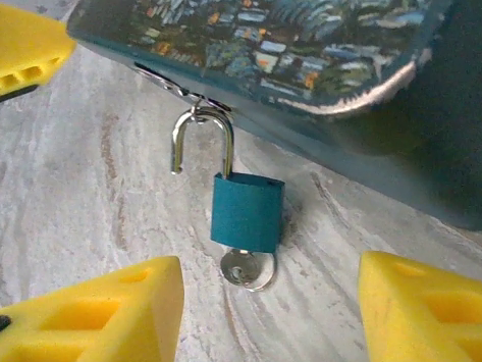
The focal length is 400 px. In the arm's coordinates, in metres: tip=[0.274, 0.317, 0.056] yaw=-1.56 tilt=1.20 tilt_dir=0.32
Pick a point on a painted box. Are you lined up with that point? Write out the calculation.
Painted box: at (327, 0)
Spot straight below the gripper: (353, 303)
Error right in the image ≈ 0.042 m (measured in the arm's xy plane; from this camera angle, the point appears left of the landing spot)
Error up in the image ≈ 0.030 m
Image right, in the arm's axes = (cos(yaw), sin(yaw)) = (cos(-1.56), sin(-1.56)) = (0.011, -1.000)
Image up, in the arm's axes = (-sin(yaw), cos(yaw)) = (1.000, 0.011)
Move = error right * image right + error up * image up = 0.042 * (0.011, -1.000) + 0.030 * (1.000, 0.011) = (0.030, -0.042) m
Target = tip + move = (0.274, 0.317) + (0.030, -0.042) = (0.304, 0.275) m
Length of the move = sqrt(0.030^2 + (-0.042)^2) = 0.052 m
Lined up (within 0.02 m)? 0.052 >= 0.02, so no
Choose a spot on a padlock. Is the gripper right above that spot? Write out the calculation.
Padlock: at (248, 212)
Spot straight below the gripper: (353, 303)
Error right in the image ≈ -0.022 m
Error up in the image ≈ 0.027 m
Image right, in the arm's axes = (cos(yaw), sin(yaw)) = (cos(-1.56), sin(-1.56)) = (0.011, -1.000)
Image up, in the arm's axes = (-sin(yaw), cos(yaw)) = (1.000, 0.011)
Move = error right * image right + error up * image up = -0.022 * (0.011, -1.000) + 0.027 * (1.000, 0.011) = (0.027, 0.022) m
Target = tip + move = (0.274, 0.317) + (0.027, 0.022) = (0.301, 0.339) m
Length of the move = sqrt(0.027^2 + 0.022^2) = 0.035 m
Lined up (within 0.02 m)? 0.035 >= 0.02, so no
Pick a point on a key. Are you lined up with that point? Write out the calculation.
Key: at (246, 268)
Spot straight below the gripper: (353, 303)
Error right in the image ≈ -0.040 m
Error up in the image ≈ 0.017 m
Image right, in the arm's axes = (cos(yaw), sin(yaw)) = (cos(-1.56), sin(-1.56)) = (0.011, -1.000)
Image up, in the arm's axes = (-sin(yaw), cos(yaw)) = (1.000, 0.011)
Move = error right * image right + error up * image up = -0.040 * (0.011, -1.000) + 0.017 * (1.000, 0.011) = (0.017, 0.040) m
Target = tip + move = (0.274, 0.317) + (0.017, 0.040) = (0.291, 0.357) m
Length of the move = sqrt(0.017^2 + 0.040^2) = 0.043 m
Lined up (within 0.02 m)? 0.043 >= 0.02, so no
